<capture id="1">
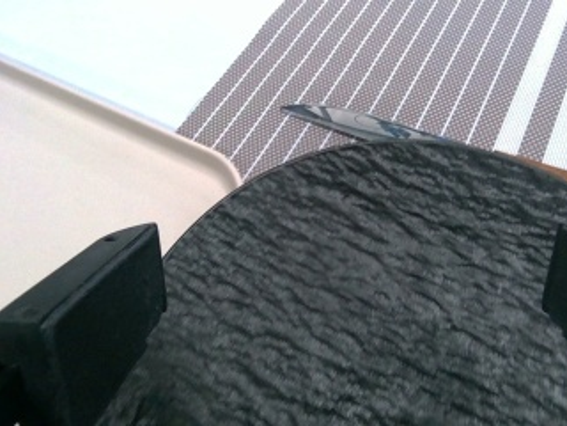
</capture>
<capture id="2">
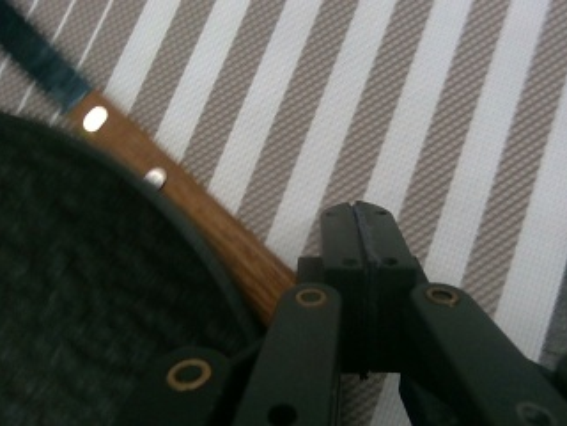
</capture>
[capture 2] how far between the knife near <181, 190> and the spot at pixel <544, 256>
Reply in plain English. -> The direct distance between the knife near <181, 190> and the spot at pixel <544, 256> works out to 10.5 centimetres.
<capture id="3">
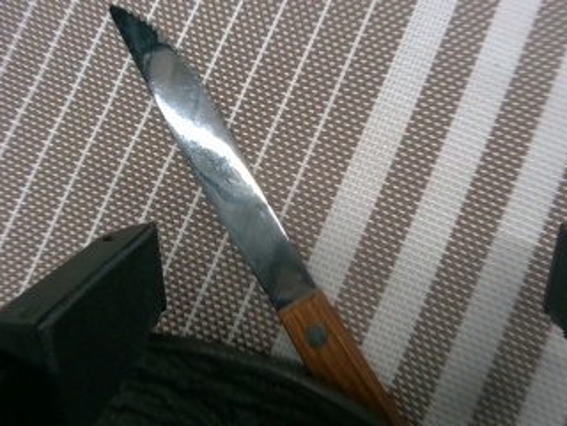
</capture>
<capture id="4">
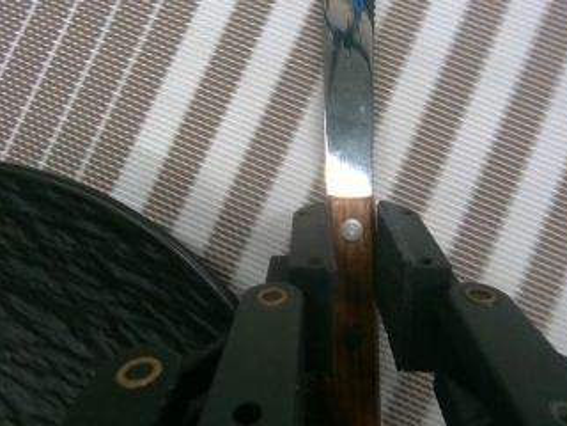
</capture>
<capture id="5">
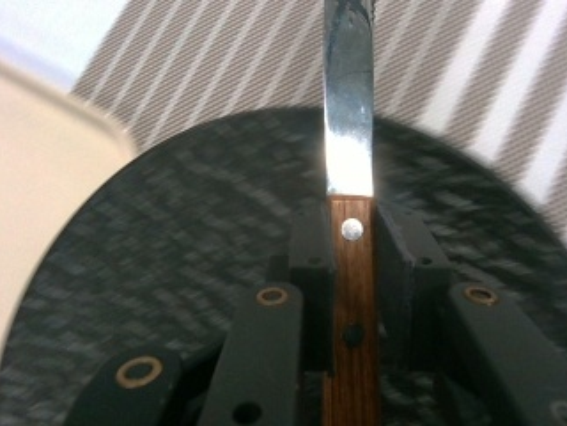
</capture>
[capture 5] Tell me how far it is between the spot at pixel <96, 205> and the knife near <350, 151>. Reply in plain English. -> The Euclidean distance from the spot at pixel <96, 205> to the knife near <350, 151> measures 10.1 centimetres.
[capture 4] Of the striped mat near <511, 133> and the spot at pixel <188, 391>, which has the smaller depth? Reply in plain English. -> Comparing how far the striped mat near <511, 133> and the spot at pixel <188, 391> are from the camera, the nearer is the spot at pixel <188, 391>.
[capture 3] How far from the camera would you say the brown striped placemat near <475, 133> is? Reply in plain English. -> The estimated depth of the brown striped placemat near <475, 133> from the camera is 10.6 centimetres.
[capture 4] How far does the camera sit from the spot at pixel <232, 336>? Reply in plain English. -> The camera sees the spot at pixel <232, 336> at a depth of 6.1 centimetres.
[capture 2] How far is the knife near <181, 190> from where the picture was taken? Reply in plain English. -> The distance between the lens and the knife near <181, 190> is 11.2 centimetres.
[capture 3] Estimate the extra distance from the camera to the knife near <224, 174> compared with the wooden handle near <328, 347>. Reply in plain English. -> The depth of the knife near <224, 174> minus the depth of the wooden handle near <328, 347> comes out to 2.3 centimetres.
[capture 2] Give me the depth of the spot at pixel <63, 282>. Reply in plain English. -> The spot at pixel <63, 282> is at a depth of 10.5 centimetres.
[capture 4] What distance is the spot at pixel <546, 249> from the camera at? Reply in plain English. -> The distance from the camera to the spot at pixel <546, 249> comes out to 10.8 centimetres.
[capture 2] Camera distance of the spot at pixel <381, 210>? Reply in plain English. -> Measured from the camera, the spot at pixel <381, 210> is 9.2 centimetres away.
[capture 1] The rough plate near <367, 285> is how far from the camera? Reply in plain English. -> Seen from the camera, the rough plate near <367, 285> lies at a depth of 14.4 centimetres.
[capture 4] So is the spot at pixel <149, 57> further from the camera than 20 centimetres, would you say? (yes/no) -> No
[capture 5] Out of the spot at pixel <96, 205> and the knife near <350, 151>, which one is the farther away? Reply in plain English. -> Checking the spot at pixel <96, 205> against the knife near <350, 151>, the farther from the camera turns out to be the spot at pixel <96, 205>.
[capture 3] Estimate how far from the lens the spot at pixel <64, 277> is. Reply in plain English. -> Seen from the camera, the spot at pixel <64, 277> lies at a depth of 6.6 centimetres.
